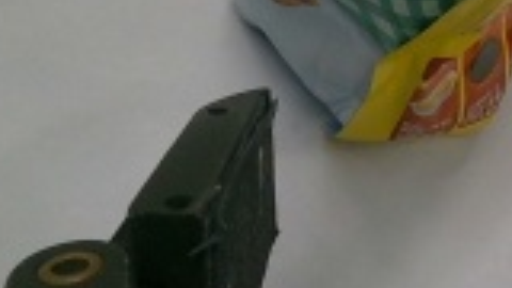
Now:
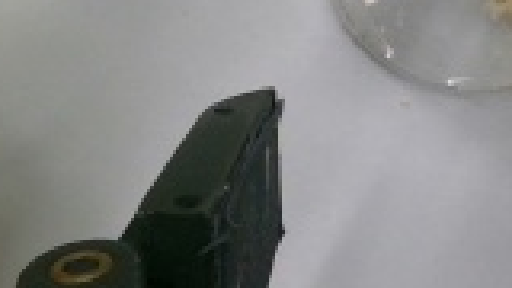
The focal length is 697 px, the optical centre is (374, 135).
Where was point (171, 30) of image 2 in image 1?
out of view
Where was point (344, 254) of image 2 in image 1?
out of view
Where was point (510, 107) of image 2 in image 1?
out of view
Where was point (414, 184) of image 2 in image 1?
out of view
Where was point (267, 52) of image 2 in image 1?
out of view
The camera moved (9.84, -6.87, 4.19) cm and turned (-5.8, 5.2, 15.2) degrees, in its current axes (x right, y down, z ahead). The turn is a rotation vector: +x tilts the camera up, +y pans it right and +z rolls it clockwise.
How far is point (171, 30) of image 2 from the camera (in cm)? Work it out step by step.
Same point in image 1: out of view, so can't triangulate
Estimated depth ≈ 19.2 cm
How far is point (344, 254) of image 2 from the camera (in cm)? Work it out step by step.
Same point in image 1: out of view, so can't triangulate
Estimated depth ≈ 17.6 cm
